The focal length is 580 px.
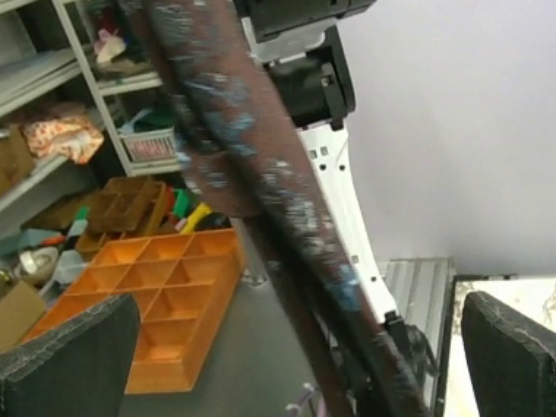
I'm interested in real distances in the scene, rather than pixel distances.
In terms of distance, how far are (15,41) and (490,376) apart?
3349 millimetres

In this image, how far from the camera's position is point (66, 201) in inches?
104.08

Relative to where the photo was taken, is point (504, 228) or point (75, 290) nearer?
point (504, 228)

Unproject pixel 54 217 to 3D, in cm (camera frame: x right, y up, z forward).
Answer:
(-95.2, -4.0, 252.5)

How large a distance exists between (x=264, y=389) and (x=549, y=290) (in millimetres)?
392

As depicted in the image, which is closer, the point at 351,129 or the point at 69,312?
the point at 351,129

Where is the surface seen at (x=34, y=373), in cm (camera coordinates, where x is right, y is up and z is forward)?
(-4.1, -2.8, 9.7)

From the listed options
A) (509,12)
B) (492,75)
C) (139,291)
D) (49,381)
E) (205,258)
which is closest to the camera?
(49,381)

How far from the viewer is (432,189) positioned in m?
0.789

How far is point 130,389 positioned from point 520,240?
1.860 ft

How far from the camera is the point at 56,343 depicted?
108mm

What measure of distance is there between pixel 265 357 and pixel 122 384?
647mm

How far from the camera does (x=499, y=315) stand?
11.6 centimetres

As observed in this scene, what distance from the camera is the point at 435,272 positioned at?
81.8 cm

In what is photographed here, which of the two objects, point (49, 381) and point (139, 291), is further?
point (139, 291)

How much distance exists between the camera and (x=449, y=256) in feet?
2.744

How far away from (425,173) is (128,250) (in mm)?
525

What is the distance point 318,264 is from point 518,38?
2.076 feet

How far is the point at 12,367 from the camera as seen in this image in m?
0.096

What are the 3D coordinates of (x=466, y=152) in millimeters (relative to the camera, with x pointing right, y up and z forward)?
(248, 73, 743)

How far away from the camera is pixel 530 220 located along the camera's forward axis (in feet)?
2.497

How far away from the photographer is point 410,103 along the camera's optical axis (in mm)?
734

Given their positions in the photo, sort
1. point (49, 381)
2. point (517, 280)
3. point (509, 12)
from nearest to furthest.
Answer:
point (49, 381) < point (509, 12) < point (517, 280)
